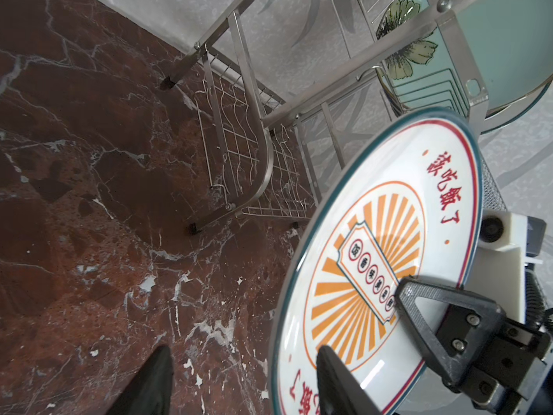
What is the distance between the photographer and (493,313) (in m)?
0.212

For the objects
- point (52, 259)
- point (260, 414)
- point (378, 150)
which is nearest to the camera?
point (378, 150)

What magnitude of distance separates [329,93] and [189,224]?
23.5 cm

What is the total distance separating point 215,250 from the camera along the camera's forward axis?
38.7cm

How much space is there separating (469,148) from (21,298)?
0.338 meters

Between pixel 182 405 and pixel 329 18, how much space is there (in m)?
0.682

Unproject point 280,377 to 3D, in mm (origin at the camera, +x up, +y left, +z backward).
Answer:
(-75, -1, -124)

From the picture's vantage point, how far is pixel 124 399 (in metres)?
0.065

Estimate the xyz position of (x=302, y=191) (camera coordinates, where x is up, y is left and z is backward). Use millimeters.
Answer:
(41, -69, -737)

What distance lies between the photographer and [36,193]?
0.712 ft

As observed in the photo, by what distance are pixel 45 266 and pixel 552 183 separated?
2.829ft

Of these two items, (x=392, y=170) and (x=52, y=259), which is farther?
(x=52, y=259)

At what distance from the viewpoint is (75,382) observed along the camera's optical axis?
201 mm

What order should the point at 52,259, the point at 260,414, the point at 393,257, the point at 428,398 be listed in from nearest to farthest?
1. the point at 393,257
2. the point at 52,259
3. the point at 260,414
4. the point at 428,398

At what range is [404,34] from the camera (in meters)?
0.224

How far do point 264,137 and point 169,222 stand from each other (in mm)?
162

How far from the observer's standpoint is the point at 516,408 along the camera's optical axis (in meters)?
0.194

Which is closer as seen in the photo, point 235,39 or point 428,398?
point 235,39

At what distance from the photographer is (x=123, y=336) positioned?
0.798 ft

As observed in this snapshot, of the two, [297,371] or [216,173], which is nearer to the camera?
[297,371]

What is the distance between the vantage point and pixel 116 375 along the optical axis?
228 millimetres

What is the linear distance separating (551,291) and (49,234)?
86.3cm

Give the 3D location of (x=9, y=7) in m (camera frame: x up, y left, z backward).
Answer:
(0.194, 0.276, -0.243)
